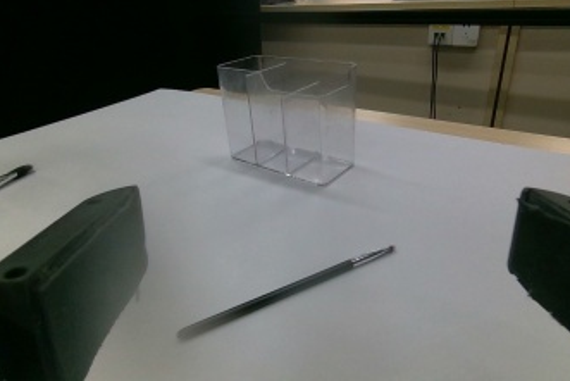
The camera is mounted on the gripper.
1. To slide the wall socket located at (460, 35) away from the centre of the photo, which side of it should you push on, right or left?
left
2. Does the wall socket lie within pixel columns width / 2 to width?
yes
